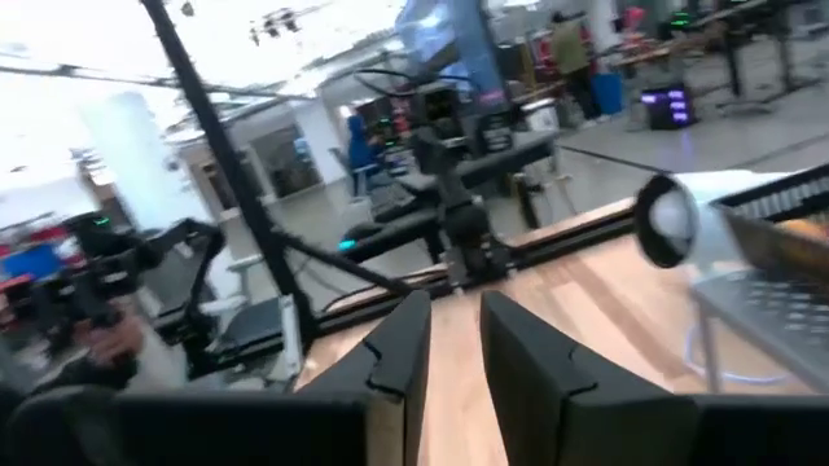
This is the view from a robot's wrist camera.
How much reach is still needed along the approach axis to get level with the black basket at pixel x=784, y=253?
14.8 cm.

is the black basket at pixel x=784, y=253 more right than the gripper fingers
Yes.

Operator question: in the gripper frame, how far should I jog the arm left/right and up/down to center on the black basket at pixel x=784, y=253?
Right: 22.2 cm; down: 4.8 cm.

